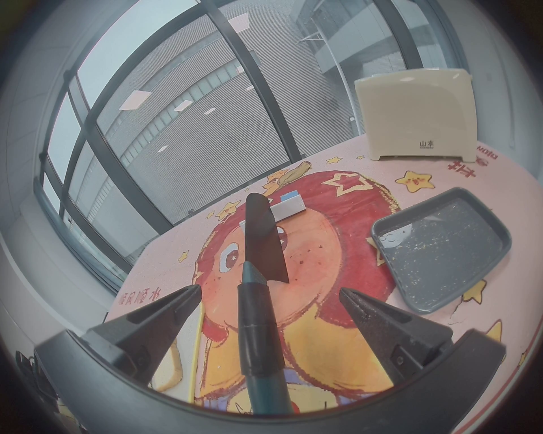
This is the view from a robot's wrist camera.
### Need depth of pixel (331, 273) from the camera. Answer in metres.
about 0.139 m

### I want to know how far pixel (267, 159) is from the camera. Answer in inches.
about 43.3 in

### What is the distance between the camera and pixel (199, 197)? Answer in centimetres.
about 127.5 cm

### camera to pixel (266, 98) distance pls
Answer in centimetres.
about 77.3 cm

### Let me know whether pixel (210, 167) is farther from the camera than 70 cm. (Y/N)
Y

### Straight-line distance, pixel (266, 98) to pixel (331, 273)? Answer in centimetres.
about 102.7 cm

